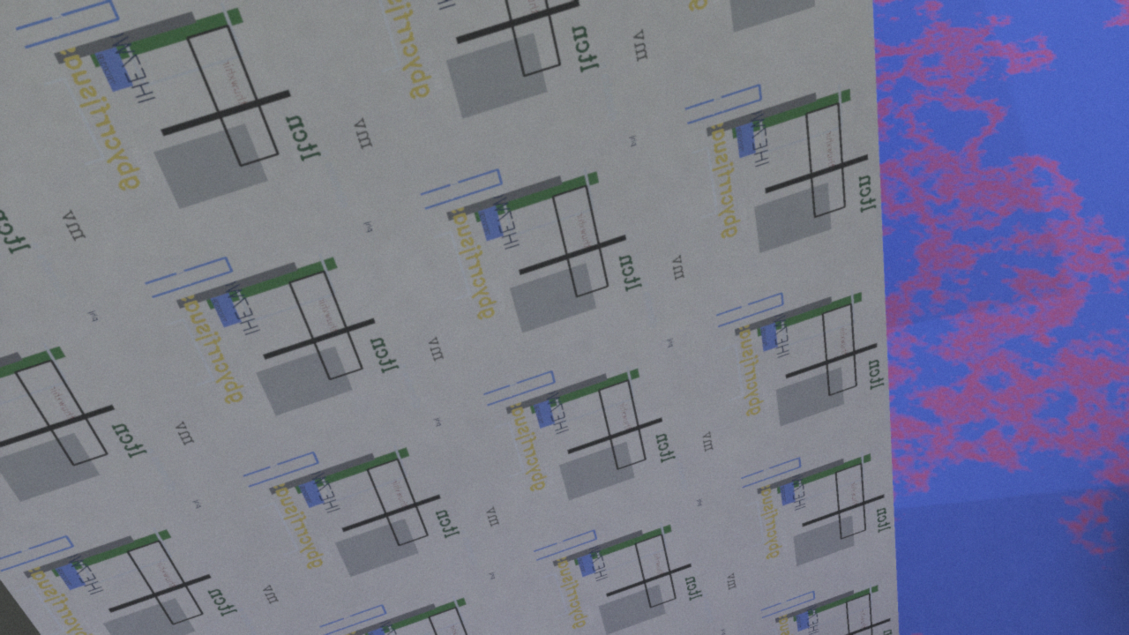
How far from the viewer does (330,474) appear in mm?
289

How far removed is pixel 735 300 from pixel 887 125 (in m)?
0.320

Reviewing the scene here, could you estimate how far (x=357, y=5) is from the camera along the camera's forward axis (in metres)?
0.227

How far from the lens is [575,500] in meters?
0.315

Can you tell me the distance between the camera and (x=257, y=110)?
0.766 ft

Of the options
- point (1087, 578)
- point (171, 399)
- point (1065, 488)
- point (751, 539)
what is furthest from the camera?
point (1065, 488)

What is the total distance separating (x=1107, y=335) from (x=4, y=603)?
0.390m

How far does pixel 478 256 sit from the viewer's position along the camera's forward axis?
0.265 meters

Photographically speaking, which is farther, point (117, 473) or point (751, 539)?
point (751, 539)

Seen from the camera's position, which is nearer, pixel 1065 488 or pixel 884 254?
pixel 1065 488

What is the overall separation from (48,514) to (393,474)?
71 millimetres

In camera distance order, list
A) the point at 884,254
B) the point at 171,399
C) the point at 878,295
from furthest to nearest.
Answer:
1. the point at 884,254
2. the point at 878,295
3. the point at 171,399

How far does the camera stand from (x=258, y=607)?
307 millimetres

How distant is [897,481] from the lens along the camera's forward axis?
0.435 m

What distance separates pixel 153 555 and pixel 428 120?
11.6cm

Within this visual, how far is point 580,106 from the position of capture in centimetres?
25.1

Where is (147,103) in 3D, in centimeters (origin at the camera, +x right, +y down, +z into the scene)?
(-7.1, -3.6, 22.7)

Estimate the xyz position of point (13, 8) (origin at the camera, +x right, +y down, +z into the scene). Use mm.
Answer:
(-87, -49, 211)

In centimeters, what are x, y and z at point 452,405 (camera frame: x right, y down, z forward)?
(-2.4, 1.9, 28.6)

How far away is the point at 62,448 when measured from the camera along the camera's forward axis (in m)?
0.265

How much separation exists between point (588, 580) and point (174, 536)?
103 mm

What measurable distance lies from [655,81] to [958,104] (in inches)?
14.58

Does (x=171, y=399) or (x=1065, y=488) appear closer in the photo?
(x=171, y=399)
